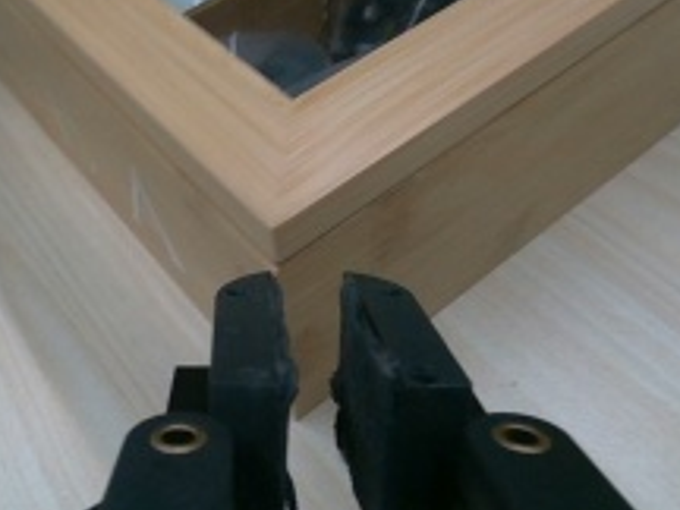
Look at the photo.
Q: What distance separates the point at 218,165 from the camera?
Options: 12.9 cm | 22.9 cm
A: 12.9 cm
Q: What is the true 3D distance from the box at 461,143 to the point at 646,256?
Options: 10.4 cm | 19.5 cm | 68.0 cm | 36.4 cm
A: 10.4 cm
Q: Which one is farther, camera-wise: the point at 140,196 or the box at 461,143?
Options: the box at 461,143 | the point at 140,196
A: the point at 140,196
